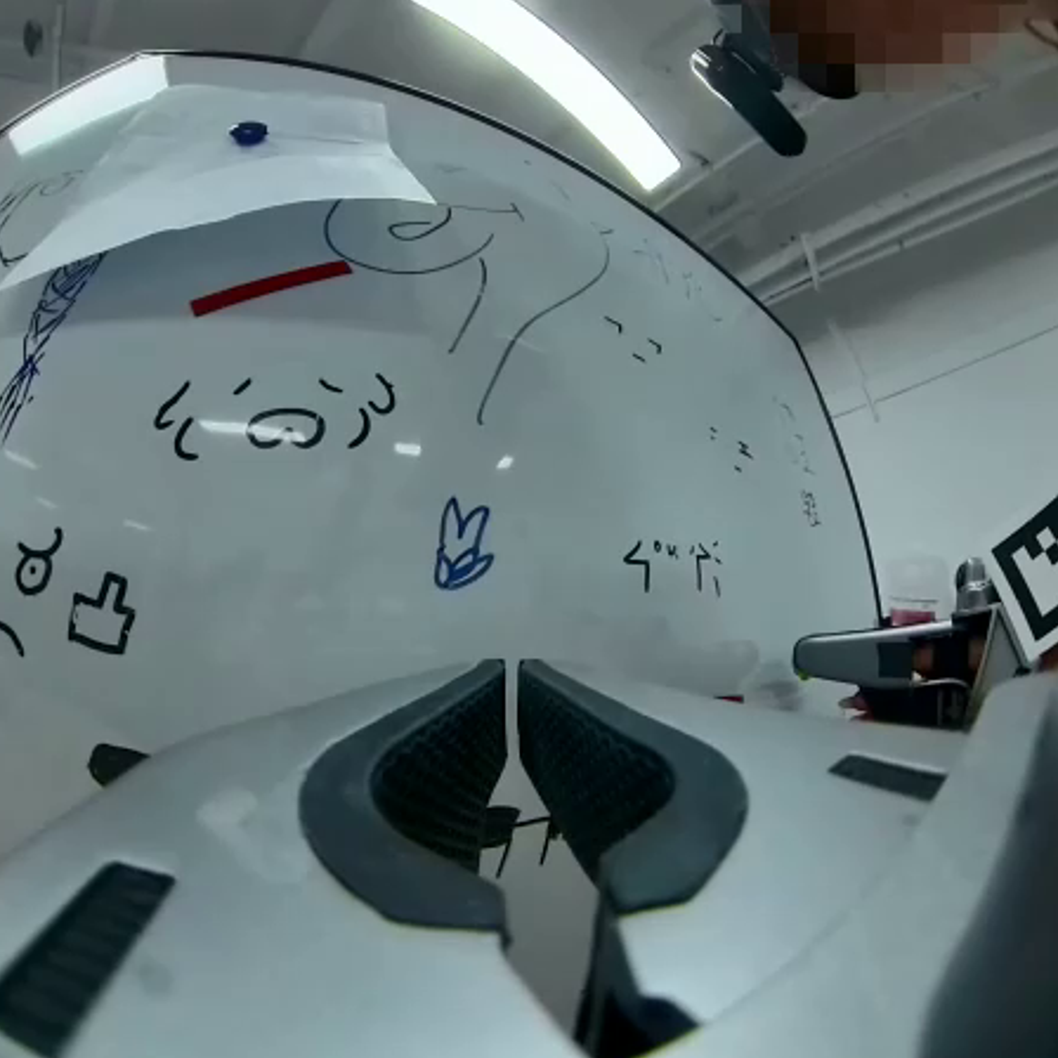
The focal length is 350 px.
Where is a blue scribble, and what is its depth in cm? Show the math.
Position in the image: (464, 549)
Opposite edges: (464, 513), (464, 586)
Apparent size = 586 - 513 = 73 px
Physical size ≈ 2.9 cm
Depth = focal length · physical size / apparent size = 350 · 2.9 / 73 = 13.9 cm
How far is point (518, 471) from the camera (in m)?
0.165
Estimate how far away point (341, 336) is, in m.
0.148
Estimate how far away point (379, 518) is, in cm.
13.0
